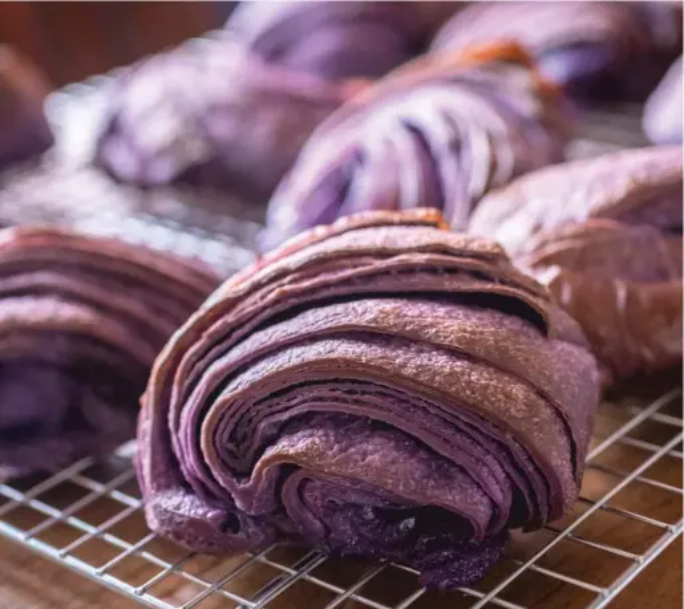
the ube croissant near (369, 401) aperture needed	3.9 in
